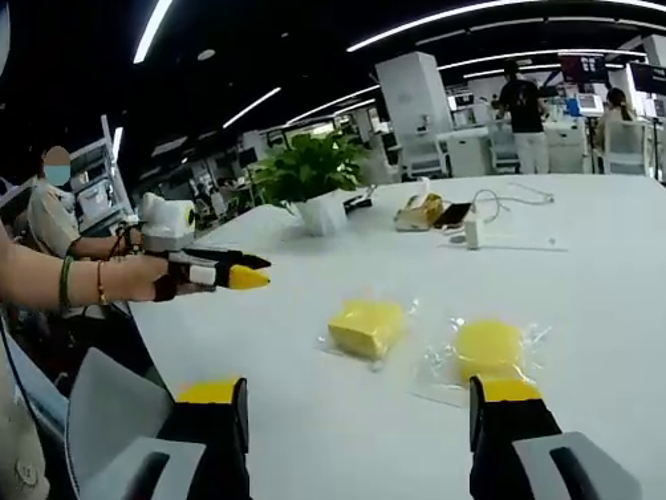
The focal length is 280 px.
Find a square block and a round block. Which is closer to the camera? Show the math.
Square block: at (365, 329), depth ≈ 35.8 cm
Round block: at (487, 348), depth ≈ 26.8 cm
Comparison: 26.8 < 35.8
Closer to the camera: round block
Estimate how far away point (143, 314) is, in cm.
75.9
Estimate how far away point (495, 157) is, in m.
2.766
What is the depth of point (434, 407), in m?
0.265
